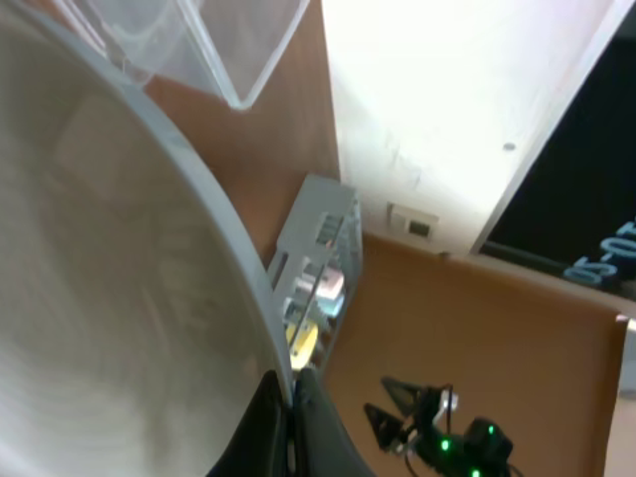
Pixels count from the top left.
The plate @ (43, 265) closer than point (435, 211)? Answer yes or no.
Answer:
Yes
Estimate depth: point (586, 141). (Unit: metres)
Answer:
Point (586, 141) sits about 0.674 m away.
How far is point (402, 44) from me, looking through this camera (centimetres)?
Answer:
Looks like 65.1 cm.
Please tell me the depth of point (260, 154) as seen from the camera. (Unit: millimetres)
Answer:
Looks like 602 mm.
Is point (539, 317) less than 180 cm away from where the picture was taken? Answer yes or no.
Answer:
Yes
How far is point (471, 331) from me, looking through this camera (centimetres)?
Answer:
Around 114.1 cm.
